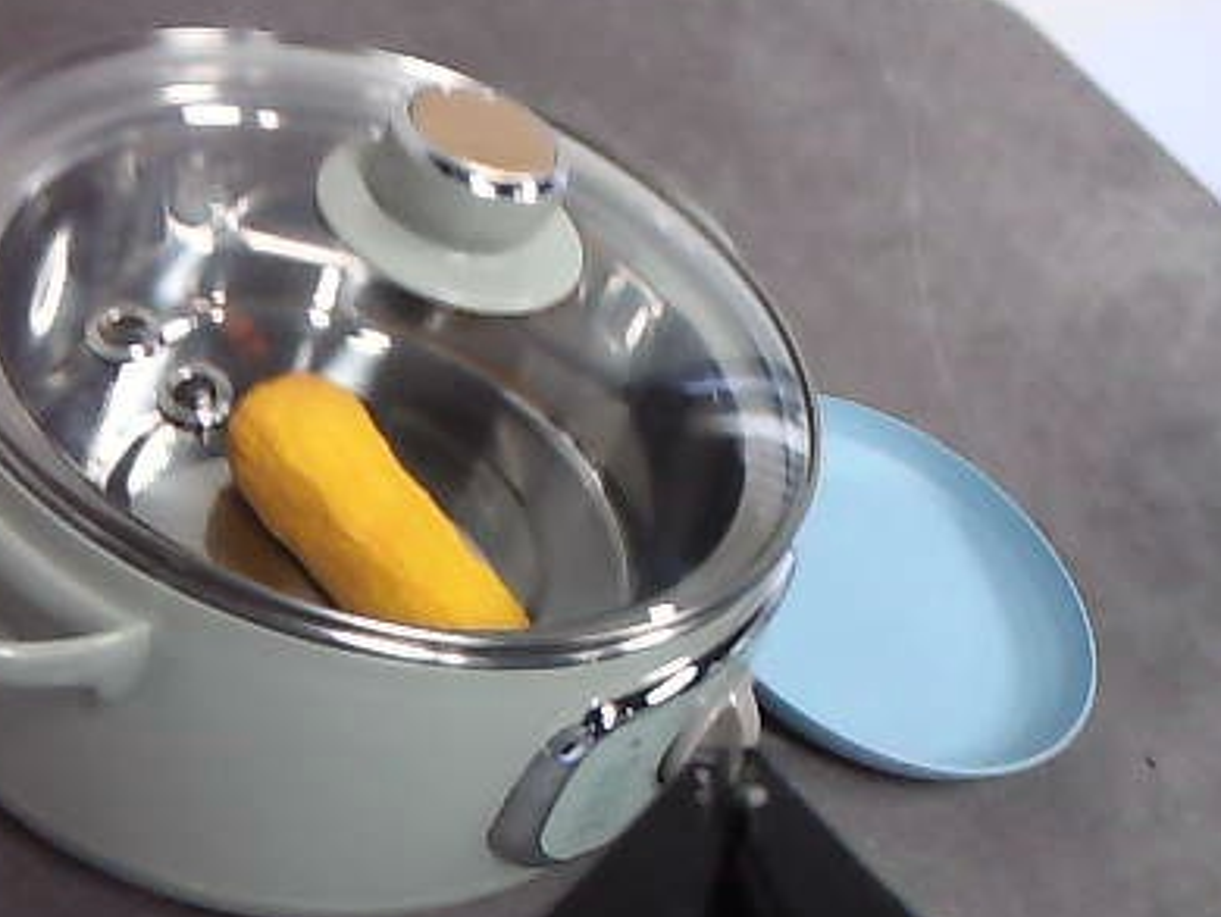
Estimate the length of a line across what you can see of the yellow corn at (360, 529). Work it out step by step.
Real size ≈ 3.9 cm
Edges: (307, 572), (418, 485)
Size in pixels = sqrt((418 - 307)^2 + (572 - 485)^2) = 141 px
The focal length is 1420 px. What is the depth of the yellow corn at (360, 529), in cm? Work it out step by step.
Depth = focal length * real size / size in pixels = 1420 * 3.9 / 141 = 39.3 cm
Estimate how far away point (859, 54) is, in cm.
98.6
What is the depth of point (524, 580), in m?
0.476
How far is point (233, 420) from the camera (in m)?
0.416
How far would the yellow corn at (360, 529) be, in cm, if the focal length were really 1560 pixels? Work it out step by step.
Depth = focal length * real size / size in pixels = 1560 * 3.9 / 141 = 43.1 cm
